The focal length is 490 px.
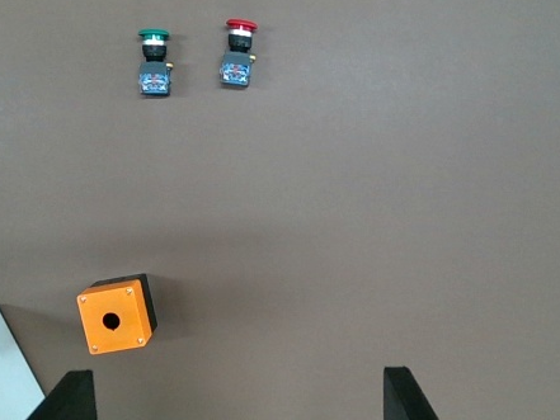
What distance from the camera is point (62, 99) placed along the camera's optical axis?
0.627m

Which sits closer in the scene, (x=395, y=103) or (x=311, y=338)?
(x=395, y=103)

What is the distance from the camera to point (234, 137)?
0.634 meters

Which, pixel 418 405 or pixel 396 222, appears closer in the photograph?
pixel 418 405

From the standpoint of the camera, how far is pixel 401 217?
2.132ft

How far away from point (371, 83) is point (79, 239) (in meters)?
0.435

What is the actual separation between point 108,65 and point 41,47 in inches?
3.52

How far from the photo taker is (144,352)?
67.6 cm

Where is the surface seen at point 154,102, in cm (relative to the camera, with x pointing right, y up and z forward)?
(-16.2, 14.0, 62.8)

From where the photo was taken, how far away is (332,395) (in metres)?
0.686

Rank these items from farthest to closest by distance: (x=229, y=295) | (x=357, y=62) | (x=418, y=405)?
(x=229, y=295) > (x=357, y=62) > (x=418, y=405)

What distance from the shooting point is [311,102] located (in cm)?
62.8

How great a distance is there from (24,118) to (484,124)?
597 mm

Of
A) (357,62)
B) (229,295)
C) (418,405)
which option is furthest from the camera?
(229,295)

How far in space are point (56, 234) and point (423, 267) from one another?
49.3cm

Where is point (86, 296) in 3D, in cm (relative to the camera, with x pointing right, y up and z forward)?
(-23.7, -10.6, 60.1)

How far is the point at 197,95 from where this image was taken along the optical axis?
627 mm

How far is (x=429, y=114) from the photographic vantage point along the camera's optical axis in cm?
63.1

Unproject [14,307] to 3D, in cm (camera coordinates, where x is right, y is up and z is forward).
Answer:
(-36.3, -13.4, 66.6)

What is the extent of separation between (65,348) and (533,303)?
642 millimetres

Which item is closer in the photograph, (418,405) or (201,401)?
(418,405)

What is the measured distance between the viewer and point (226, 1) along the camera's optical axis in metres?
0.610

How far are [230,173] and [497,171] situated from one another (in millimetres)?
348
